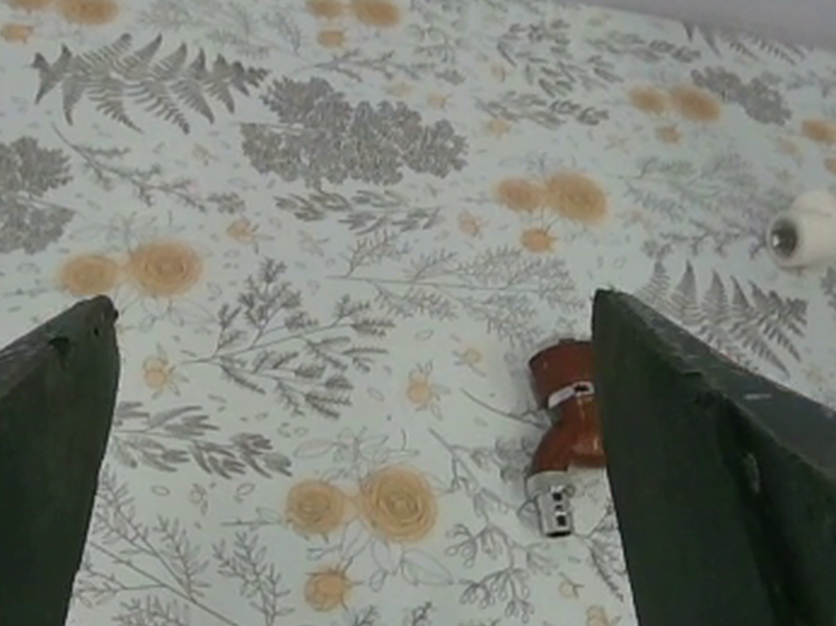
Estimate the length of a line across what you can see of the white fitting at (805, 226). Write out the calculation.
Actual size ≈ 4.4 cm
Endpoints: (793, 202), (824, 262)
Size in the image = √((824 − 793)² + (262 − 202)²) = 68 px
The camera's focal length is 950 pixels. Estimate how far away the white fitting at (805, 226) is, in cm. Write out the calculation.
Depth = focal length × actual size ÷ size in the image = 950 × 4.4 ÷ 68 = 61.5 cm
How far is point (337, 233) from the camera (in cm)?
57.2
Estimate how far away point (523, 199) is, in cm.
62.6
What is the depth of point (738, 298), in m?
0.605
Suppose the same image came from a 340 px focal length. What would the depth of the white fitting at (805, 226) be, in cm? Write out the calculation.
Depth = focal length × actual size ÷ size in the image = 340 × 4.4 ÷ 68 = 22.0 cm
